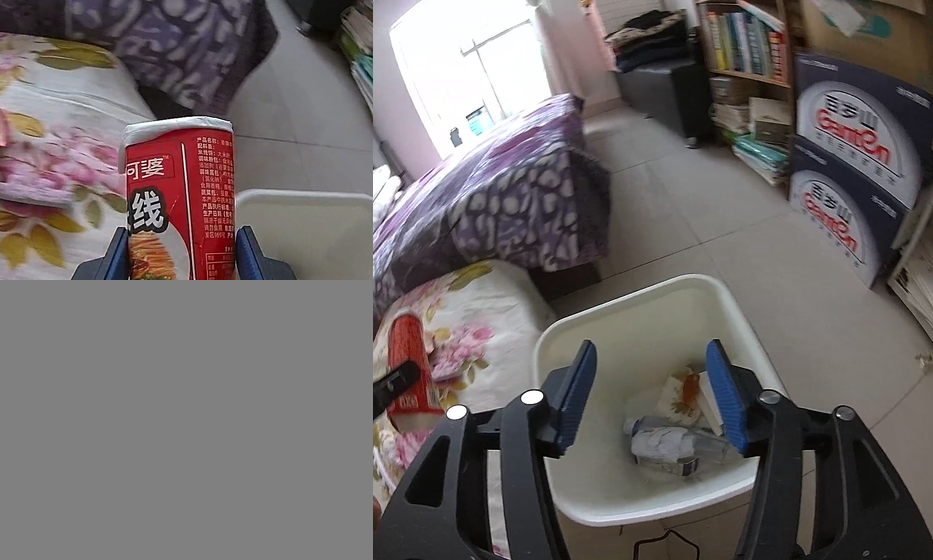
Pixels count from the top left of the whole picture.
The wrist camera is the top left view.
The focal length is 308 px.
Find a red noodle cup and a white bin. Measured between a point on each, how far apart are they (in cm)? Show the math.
Red noodle cup: at (176, 180), depth ≈ 11.0 cm
White bin: at (316, 200), depth ≈ 30.2 cm
Offset across the image ≈ 14.6 cm
Depth offset = 30.2 - 11.0 = 19.2 cm
Straight-line distance = sqrt(offset across the image^2 + depth offset^2) = sqrt(14.6^2 + 19.2^2) = 24.1 cm
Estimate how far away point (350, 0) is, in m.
0.898
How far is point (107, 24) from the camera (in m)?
0.404
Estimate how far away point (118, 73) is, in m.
0.382
